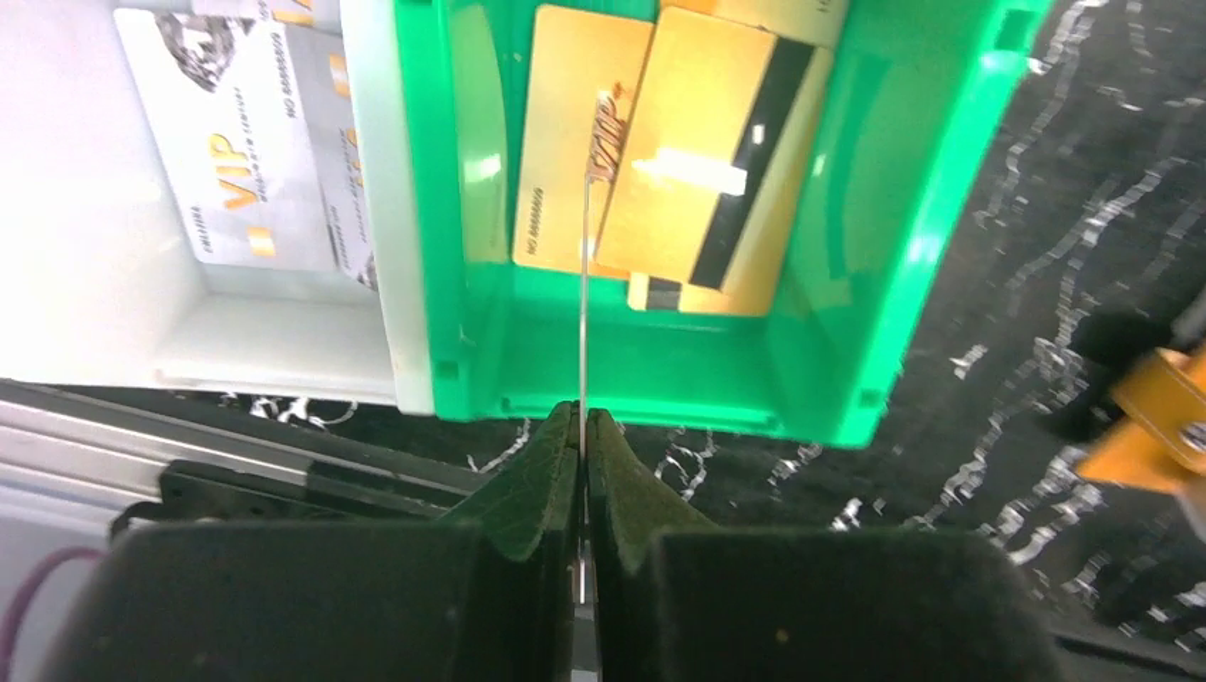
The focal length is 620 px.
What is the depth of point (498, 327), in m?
0.208
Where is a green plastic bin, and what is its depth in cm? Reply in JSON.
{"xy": [785, 375], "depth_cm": 21.2}
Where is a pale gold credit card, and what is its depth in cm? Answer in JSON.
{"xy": [592, 46], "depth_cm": 18.1}
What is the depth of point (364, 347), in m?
0.225
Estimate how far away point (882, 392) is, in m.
0.160
